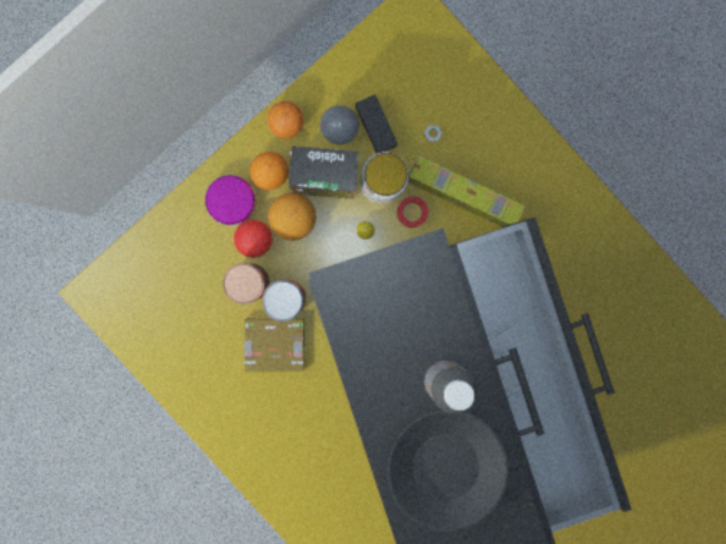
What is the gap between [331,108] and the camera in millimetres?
1525

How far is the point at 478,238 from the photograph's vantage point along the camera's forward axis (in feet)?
4.048

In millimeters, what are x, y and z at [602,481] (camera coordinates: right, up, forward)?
(330, -288, 1258)

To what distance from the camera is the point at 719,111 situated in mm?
2448

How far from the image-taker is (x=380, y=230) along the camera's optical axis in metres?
1.581

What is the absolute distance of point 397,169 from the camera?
1.428 m

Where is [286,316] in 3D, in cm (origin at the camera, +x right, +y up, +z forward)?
(-12.2, -7.1, 145.5)

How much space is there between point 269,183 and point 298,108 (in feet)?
0.445

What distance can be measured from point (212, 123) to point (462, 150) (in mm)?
1023

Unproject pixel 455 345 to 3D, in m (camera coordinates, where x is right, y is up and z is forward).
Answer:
(0.112, -0.089, 1.111)

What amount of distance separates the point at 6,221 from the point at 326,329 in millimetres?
1585

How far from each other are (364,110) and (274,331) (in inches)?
15.87

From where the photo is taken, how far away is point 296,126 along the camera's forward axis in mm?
1528

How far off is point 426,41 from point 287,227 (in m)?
0.409

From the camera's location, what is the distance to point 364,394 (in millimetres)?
1108

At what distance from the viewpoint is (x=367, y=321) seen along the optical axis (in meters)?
1.108

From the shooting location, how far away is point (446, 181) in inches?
58.76
